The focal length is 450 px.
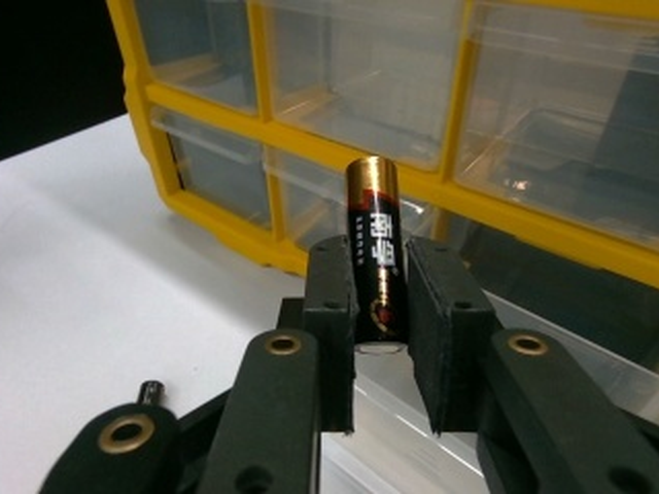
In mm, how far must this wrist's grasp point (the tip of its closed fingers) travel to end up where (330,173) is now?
155

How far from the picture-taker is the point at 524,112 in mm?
181

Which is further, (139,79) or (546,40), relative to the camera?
(139,79)

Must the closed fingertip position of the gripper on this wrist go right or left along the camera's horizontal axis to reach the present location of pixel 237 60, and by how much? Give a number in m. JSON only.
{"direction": "left", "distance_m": 0.065}

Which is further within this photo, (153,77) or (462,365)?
(153,77)

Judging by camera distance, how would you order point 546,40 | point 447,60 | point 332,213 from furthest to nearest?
point 332,213, point 447,60, point 546,40

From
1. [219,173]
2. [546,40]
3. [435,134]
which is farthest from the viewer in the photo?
[219,173]

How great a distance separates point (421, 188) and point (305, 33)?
0.321 ft

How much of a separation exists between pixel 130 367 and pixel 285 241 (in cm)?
13.2

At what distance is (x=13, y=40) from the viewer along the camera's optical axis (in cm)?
60.8

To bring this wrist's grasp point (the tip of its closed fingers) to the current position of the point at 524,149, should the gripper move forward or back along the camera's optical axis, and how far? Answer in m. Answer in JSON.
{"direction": "forward", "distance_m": 0.076}

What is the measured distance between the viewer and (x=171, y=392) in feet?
0.880

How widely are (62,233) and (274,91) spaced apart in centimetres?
25.5

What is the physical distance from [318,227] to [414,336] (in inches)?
9.06

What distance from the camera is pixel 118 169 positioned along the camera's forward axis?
0.478m

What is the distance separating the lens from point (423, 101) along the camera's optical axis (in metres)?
0.207

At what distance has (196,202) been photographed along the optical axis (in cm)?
37.9

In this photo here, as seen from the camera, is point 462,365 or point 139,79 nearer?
point 462,365

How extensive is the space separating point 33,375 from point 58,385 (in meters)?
0.020

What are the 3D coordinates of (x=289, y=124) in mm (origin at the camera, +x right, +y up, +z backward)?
(-24, 73, -268)

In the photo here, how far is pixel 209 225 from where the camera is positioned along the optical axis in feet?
1.201

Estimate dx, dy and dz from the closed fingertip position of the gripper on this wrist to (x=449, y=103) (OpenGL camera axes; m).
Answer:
(0.041, 0.069, -0.081)

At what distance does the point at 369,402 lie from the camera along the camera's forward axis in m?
0.257

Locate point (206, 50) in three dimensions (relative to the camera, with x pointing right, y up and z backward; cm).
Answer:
(-7.6, 12.2, -27.8)

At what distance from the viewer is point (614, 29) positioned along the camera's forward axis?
0.140 metres

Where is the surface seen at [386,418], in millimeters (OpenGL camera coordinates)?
(32, -96, -248)

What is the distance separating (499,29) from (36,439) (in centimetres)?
30.4
